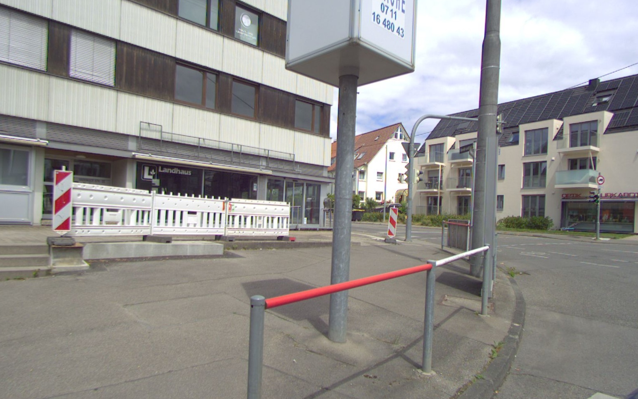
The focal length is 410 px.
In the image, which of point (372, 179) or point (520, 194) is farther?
point (372, 179)

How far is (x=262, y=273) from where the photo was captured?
7.52 m

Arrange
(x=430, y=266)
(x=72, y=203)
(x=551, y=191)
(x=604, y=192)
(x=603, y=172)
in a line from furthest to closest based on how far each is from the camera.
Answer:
(x=551, y=191)
(x=604, y=192)
(x=603, y=172)
(x=430, y=266)
(x=72, y=203)

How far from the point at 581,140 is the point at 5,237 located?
38349 millimetres

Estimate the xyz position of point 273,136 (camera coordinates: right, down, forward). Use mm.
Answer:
(-2046, -2658, 18152)

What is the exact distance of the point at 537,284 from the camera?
28.6ft

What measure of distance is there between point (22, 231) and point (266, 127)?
10.5 m

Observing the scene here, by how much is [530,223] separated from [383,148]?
27844 mm

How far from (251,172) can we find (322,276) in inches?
419

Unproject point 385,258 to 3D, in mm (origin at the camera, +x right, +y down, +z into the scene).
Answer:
(1669, 1456, 10519)

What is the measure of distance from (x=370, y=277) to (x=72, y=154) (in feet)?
37.6

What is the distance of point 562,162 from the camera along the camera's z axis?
116 feet

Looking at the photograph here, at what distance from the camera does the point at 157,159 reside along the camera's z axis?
548 inches

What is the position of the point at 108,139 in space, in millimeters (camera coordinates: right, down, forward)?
(-7065, -1945, 13308)

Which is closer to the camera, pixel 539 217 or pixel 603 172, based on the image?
pixel 603 172

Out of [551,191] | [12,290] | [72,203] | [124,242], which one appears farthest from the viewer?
[551,191]

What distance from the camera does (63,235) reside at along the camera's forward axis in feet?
23.5

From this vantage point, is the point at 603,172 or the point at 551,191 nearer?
the point at 603,172

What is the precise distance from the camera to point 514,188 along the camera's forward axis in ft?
126

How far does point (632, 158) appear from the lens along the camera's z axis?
31546 millimetres

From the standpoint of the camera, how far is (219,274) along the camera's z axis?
7234 millimetres

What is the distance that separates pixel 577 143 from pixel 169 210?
33.5 metres

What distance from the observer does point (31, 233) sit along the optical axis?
9.02m
